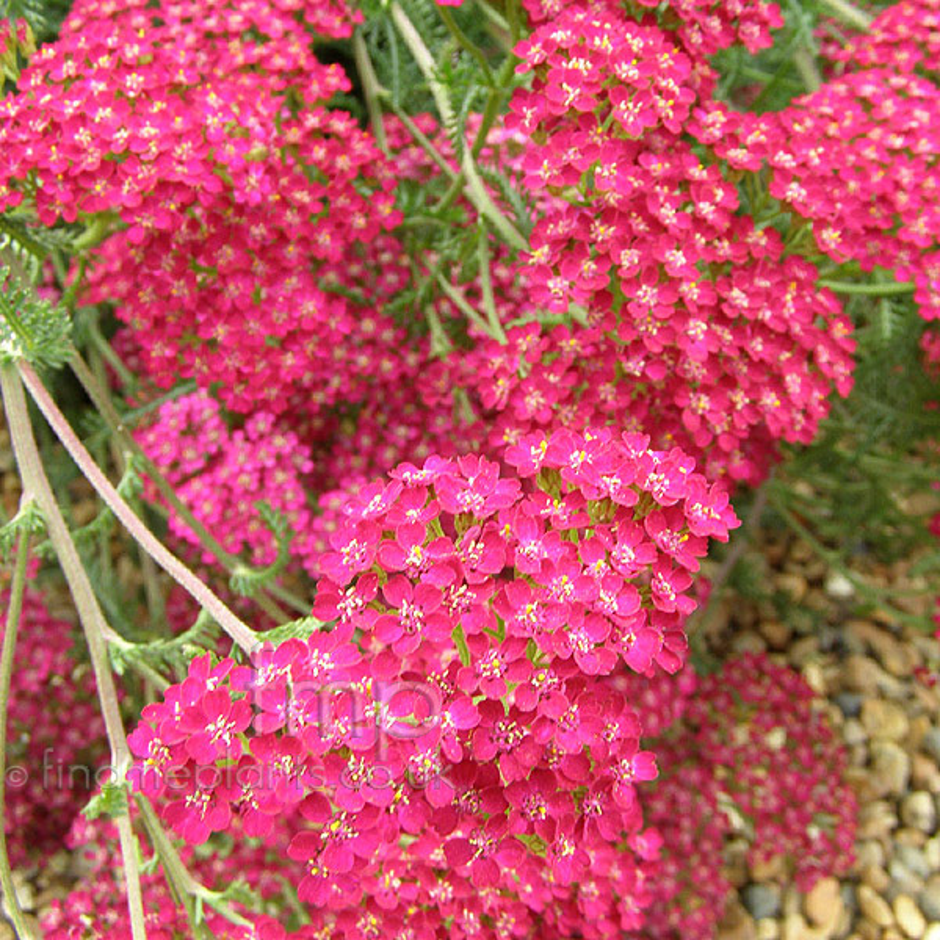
real distance the flower stem located at column 133, row 519 to point column 411, row 2 ... 108 mm
real distance point column 516, row 633 to the pink flower cluster located at column 459, row 694 ... 9 mm
real distance point column 105, row 174 to point column 221, row 483 ... 57 mm
depth order the flower stem located at column 133, row 519 vs the pink flower cluster located at column 459, row 694 - farther ... The flower stem
